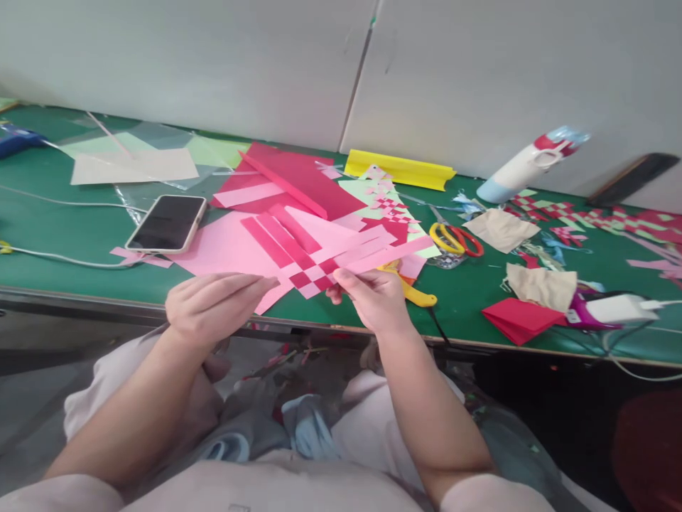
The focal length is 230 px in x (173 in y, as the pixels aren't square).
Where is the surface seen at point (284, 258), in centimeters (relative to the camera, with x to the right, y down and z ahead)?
(-5.9, 0.4, 23.0)

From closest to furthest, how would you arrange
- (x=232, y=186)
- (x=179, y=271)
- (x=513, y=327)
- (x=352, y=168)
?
1. (x=179, y=271)
2. (x=513, y=327)
3. (x=232, y=186)
4. (x=352, y=168)

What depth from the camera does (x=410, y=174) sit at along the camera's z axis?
22.13 inches

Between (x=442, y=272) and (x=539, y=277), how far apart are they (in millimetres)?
178

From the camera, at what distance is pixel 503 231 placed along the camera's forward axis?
20.57 inches

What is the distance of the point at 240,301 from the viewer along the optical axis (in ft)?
0.617

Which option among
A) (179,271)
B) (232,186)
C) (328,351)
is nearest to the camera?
(179,271)

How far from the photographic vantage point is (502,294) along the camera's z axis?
0.419 m

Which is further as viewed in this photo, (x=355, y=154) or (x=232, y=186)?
(x=355, y=154)

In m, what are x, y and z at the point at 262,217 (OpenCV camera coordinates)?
(-0.095, -0.061, 0.265)

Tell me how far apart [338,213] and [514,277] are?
0.365 metres

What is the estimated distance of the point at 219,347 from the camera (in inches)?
25.36

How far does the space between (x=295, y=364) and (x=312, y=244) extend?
877 mm

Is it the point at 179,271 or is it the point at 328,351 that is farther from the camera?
the point at 328,351

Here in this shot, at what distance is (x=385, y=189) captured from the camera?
1.764 feet

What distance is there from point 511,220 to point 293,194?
0.481 metres

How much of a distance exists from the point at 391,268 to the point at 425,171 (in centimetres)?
37.3

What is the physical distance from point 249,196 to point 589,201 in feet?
2.913

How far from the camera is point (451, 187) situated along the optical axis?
2.022 feet

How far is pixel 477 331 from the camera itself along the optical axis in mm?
364

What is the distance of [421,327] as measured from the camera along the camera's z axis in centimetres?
34.9

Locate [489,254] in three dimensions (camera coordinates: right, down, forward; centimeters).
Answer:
(29.7, -0.5, 48.4)
